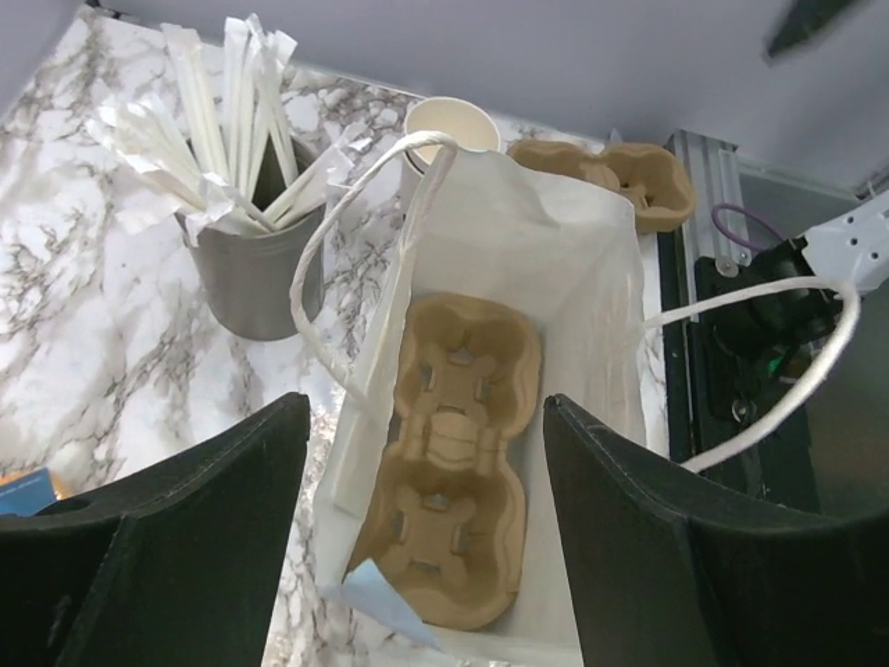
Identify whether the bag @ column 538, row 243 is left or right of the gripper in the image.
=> right
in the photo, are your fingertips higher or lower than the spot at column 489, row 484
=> higher
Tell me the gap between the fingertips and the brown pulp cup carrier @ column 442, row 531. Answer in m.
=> 0.244 metres
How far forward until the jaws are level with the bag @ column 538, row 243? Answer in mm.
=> 176 millimetres
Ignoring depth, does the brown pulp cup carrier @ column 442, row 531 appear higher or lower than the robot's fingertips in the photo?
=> lower
